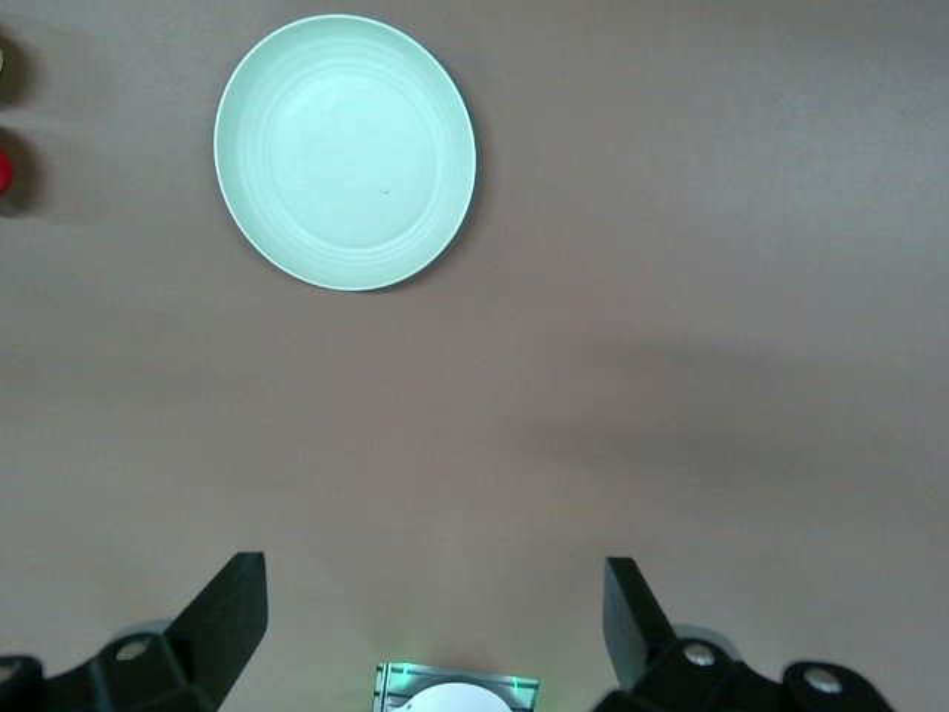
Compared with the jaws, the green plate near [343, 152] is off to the left.
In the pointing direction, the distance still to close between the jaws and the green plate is 37cm.
